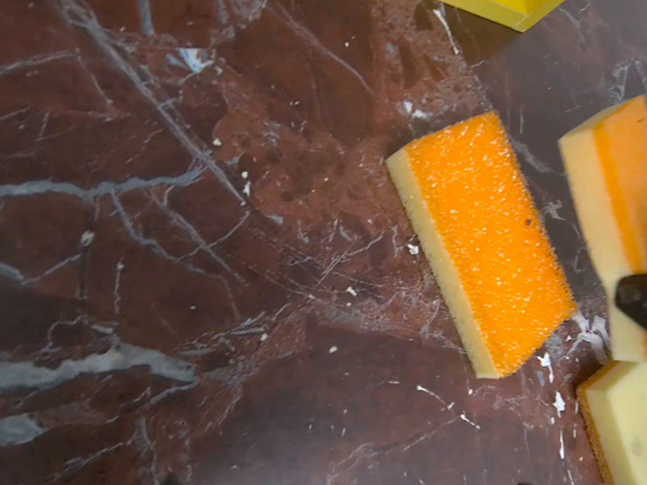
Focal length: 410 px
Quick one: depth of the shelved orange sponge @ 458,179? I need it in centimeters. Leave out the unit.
20.1
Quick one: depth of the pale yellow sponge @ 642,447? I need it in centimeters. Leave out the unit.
23.8
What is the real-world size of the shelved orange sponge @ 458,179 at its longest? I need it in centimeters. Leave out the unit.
11.3
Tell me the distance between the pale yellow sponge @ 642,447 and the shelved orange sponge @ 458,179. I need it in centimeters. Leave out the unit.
18.3
